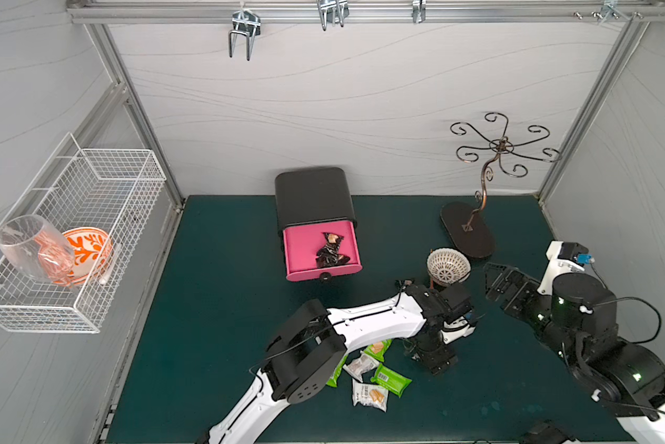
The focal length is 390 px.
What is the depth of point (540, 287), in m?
0.601
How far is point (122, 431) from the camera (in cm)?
80.5
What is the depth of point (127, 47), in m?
0.905
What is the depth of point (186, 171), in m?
1.188
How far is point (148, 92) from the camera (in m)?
0.989
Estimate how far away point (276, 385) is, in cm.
56.8
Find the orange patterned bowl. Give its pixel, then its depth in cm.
(92, 248), 68.7 cm
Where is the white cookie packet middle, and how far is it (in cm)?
(364, 364), 87.5 cm
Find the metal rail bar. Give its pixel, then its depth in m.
(647, 14), 0.808 m
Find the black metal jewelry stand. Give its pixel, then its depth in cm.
(475, 241), 111.0 cm
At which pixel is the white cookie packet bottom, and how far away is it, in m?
(369, 395), 0.827 m
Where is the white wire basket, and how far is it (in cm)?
(80, 222), 75.5 cm
